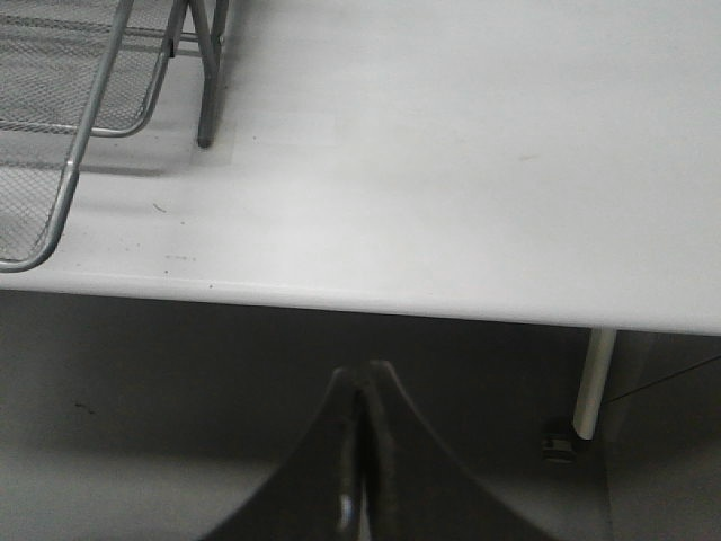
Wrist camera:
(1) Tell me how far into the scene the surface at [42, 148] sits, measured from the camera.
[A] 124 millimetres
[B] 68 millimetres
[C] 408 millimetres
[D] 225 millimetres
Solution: C
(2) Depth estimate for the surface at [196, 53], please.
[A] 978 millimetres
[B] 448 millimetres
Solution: B
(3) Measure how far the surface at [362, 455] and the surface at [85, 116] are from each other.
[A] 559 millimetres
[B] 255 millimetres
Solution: B
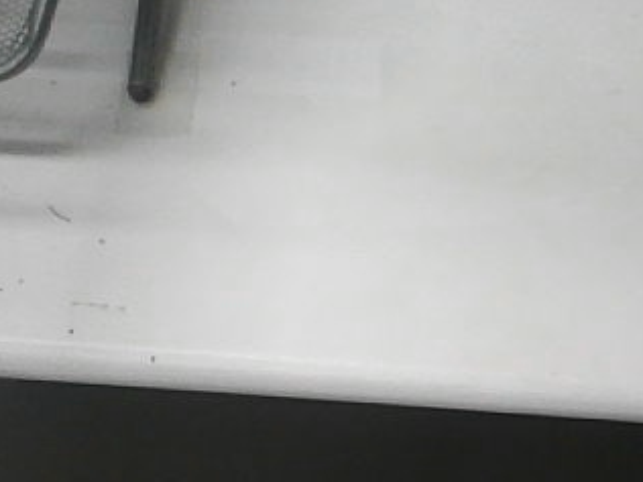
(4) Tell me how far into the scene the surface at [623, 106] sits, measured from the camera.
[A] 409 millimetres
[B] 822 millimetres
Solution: A
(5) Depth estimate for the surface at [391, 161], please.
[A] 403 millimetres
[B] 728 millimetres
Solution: A
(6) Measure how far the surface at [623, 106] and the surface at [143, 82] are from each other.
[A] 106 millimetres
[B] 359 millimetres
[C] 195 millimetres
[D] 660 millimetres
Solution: C
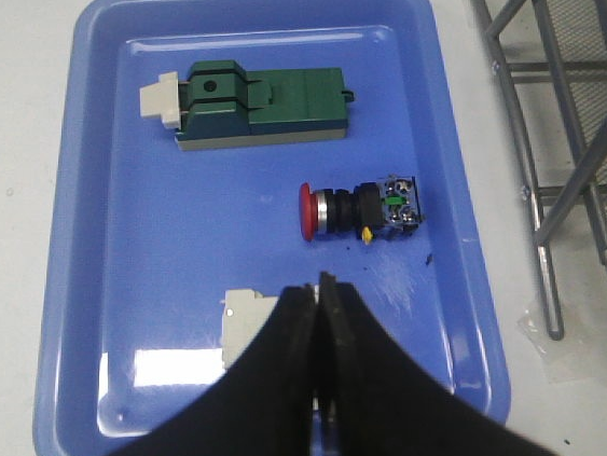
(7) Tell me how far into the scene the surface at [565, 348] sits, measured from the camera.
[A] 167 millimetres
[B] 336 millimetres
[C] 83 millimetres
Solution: B
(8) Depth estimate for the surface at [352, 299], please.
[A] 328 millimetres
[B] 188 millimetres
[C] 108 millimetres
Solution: C
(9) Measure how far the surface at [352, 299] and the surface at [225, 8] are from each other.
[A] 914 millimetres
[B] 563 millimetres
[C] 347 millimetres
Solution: C
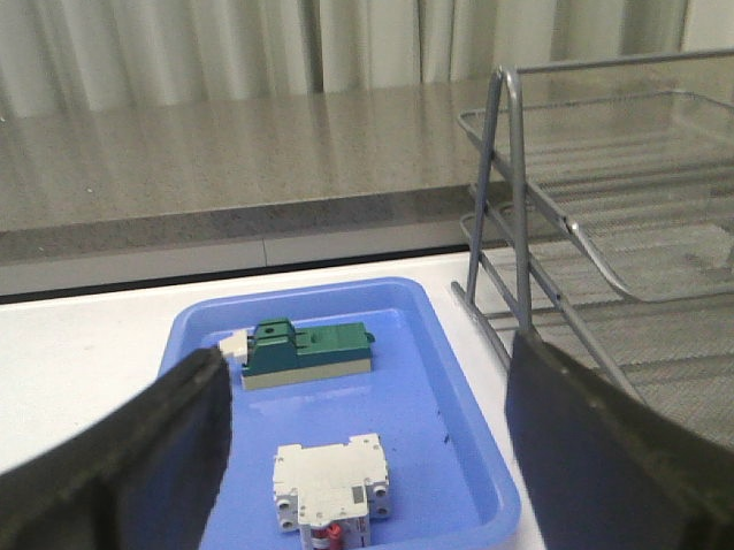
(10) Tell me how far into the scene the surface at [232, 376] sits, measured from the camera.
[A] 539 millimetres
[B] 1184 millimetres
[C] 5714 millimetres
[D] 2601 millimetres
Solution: A
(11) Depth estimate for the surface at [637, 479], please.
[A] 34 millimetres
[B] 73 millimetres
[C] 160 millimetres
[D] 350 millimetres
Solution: B
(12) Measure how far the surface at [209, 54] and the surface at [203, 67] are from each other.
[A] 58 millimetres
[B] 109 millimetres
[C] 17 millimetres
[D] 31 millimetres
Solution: D
